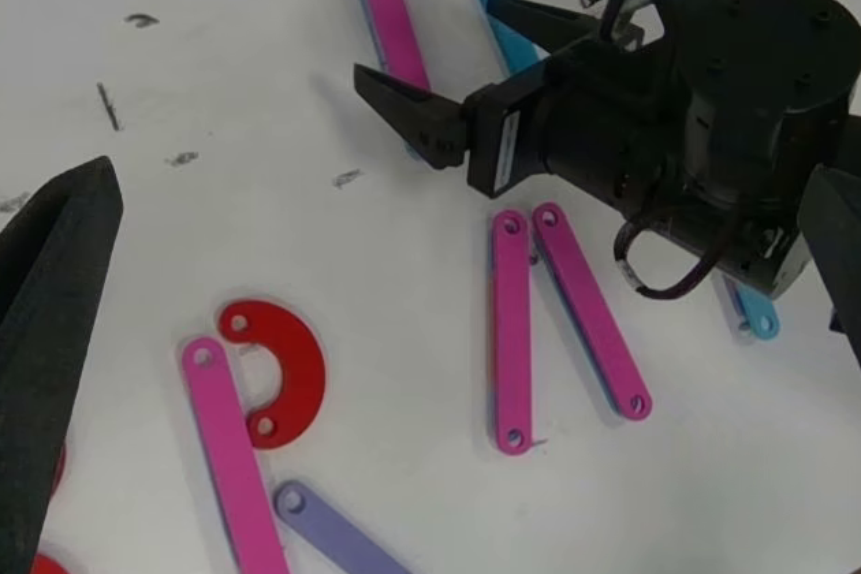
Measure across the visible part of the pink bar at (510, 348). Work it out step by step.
Physical size ≈ 13.1 cm
Opposite edges: (509, 209), (512, 454)
Size in the image = √((512 - 509)² + (454 - 209)²) = 245 px
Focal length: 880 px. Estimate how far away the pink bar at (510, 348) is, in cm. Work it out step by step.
Depth = focal length × physical size / size in the image = 880 × 13.1 / 245 = 47.1 cm
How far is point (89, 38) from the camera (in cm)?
43.7
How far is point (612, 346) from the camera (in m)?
0.487
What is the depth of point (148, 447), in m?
0.398
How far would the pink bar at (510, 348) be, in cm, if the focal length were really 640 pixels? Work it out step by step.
Depth = focal length × physical size / size in the image = 640 × 13.1 / 245 = 34.2 cm
